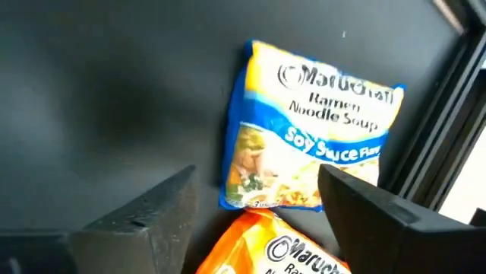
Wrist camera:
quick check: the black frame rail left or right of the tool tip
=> right
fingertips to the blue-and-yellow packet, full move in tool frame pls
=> right: 33 mm; up: 1 mm; forward: 54 mm
